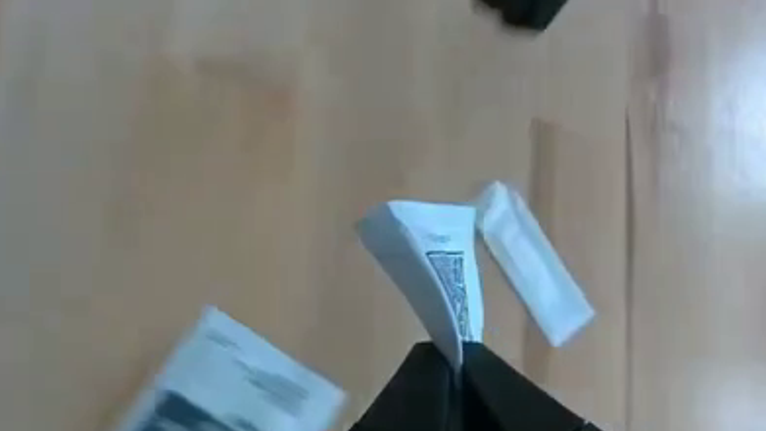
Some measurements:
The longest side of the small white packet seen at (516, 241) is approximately 6.1 cm.
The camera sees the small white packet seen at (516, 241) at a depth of 22.9 cm.
